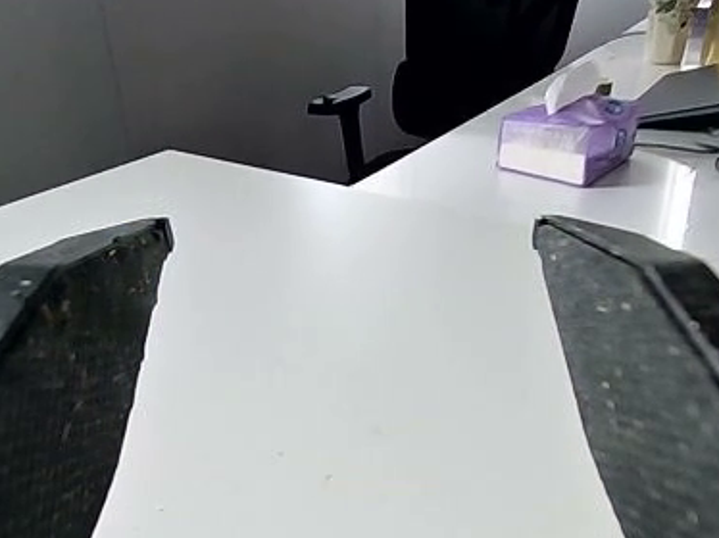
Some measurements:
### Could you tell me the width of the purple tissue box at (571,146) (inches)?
3.1 in

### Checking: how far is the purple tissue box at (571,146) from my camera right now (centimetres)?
55.4 cm

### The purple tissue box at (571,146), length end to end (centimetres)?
13.0 cm

